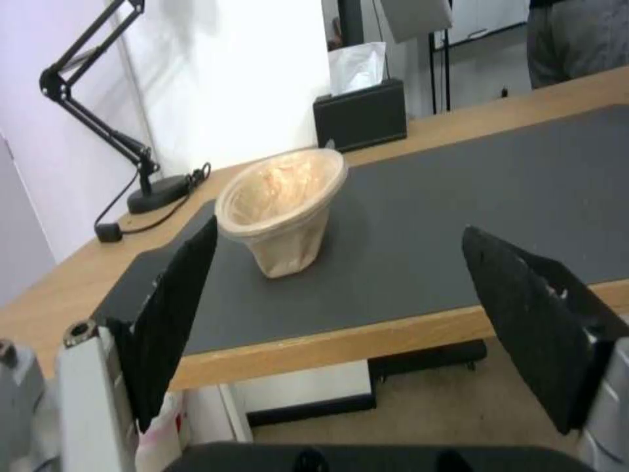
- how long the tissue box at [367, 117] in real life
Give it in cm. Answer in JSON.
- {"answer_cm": 18.9}
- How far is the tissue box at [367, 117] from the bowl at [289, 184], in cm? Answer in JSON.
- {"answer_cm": 31.2}
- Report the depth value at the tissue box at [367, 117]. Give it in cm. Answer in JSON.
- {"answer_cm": 68.3}
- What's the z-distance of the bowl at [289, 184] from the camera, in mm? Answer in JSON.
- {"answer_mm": 447}
